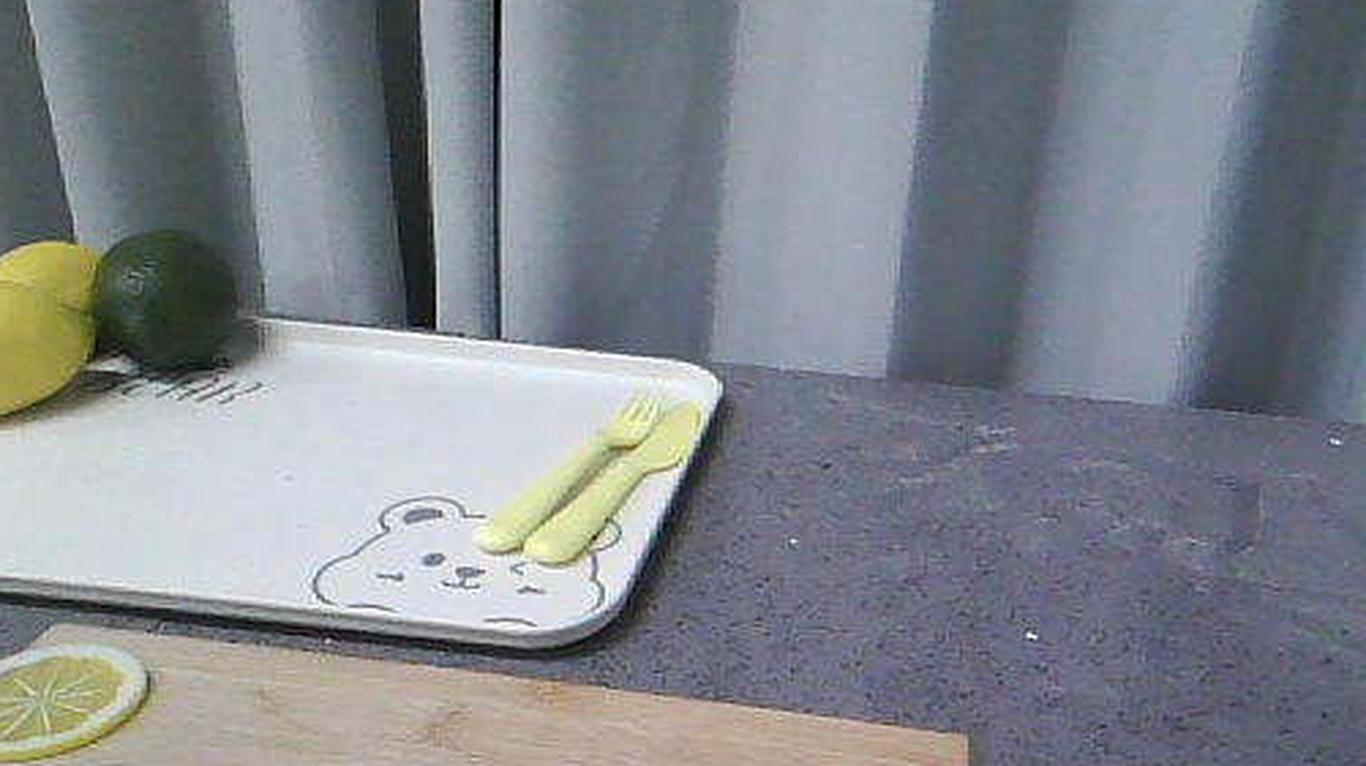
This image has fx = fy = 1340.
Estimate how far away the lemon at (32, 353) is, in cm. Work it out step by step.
Actual size ~ 5.4 cm
Opposite edges: (32, 287), (32, 402)
Size in the image = 402 - 287 = 115 px
Distance = focal length * actual size / size in the image = 1340 * 5.4 / 115 = 62.9 cm
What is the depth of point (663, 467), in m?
0.632
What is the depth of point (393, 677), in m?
0.464
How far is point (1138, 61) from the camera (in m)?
0.676
